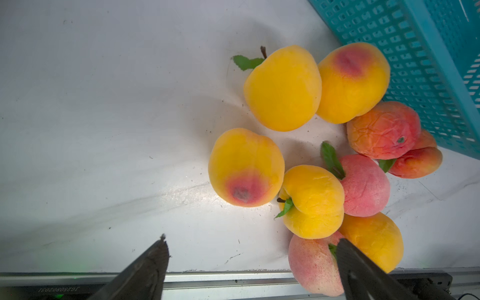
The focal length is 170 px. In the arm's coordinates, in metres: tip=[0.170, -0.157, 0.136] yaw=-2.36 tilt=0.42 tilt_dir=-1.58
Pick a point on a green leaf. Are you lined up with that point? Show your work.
Green leaf: pixel (327, 150)
Spot straight below the gripper: (226, 199)
Offset right in the picture ≈ 0.152 m
Offset up in the picture ≈ 0.024 m
Picture right, in the arm's axes = (cos(yaw), sin(yaw)) = (cos(-2.36), sin(-2.36)) = (-0.710, -0.704)
Picture up, in the arm's axes = (-sin(yaw), cos(yaw)) = (0.704, -0.710)
Move = offset right * picture right + offset up * picture up = 0.152 * (-0.710, -0.704) + 0.024 * (0.704, -0.710) = (-0.091, -0.124) m
New position = tip + move = (0.170, -0.157) + (-0.091, -0.124) = (0.079, -0.281) m
Distance to move = sqrt((-0.091)^2 + (-0.124)^2) = 0.154 m
Lined up (within 0.02 m)? 0.154 >= 0.02, so no
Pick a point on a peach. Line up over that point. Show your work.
Peach: pixel (382, 132)
Spot straight below the gripper: (226, 199)
Offset right in the picture ≈ 0.174 m
Offset up in the picture ≈ 0.050 m
Picture right, in the arm's axes = (cos(yaw), sin(yaw)) = (cos(-2.36), sin(-2.36)) = (-0.710, -0.704)
Picture up, in the arm's axes = (-sin(yaw), cos(yaw)) = (0.704, -0.710)
Move = offset right * picture right + offset up * picture up = 0.174 * (-0.710, -0.704) + 0.050 * (0.704, -0.710) = (-0.088, -0.158) m
New position = tip + move = (0.170, -0.157) + (-0.088, -0.158) = (0.082, -0.315) m
Distance to move = sqrt((-0.088)^2 + (-0.158)^2) = 0.181 m
Lined up to begin with (within 0.02 m)? 0.181 >= 0.02, so no
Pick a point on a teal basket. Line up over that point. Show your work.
Teal basket: pixel (425, 33)
Spot straight below the gripper: (226, 199)
Offset right in the picture ≈ 0.146 m
Offset up in the picture ≈ 0.124 m
Picture right, in the arm's axes = (cos(yaw), sin(yaw)) = (cos(-2.36), sin(-2.36)) = (-0.710, -0.704)
Picture up, in the arm's axes = (-sin(yaw), cos(yaw)) = (0.704, -0.710)
Move = offset right * picture right + offset up * picture up = 0.146 * (-0.710, -0.704) + 0.124 * (0.704, -0.710) = (-0.016, -0.191) m
New position = tip + move = (0.170, -0.157) + (-0.016, -0.191) = (0.154, -0.348) m
Distance to move = sqrt((-0.016)^2 + (-0.191)^2) = 0.192 m
Lined up to begin with (within 0.02 m)? 0.192 >= 0.02, so no
